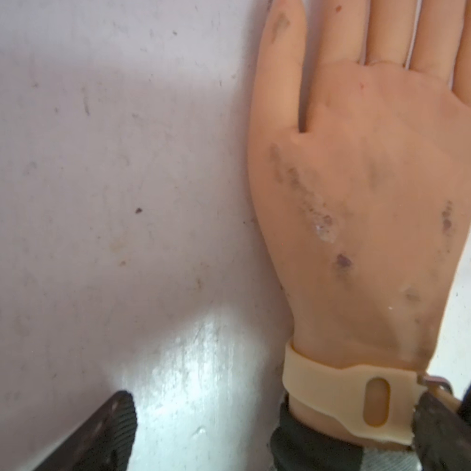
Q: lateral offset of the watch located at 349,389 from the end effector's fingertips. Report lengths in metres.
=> Right: 0.029 m.
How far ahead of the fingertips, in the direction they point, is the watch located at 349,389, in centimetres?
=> 1.4 cm.
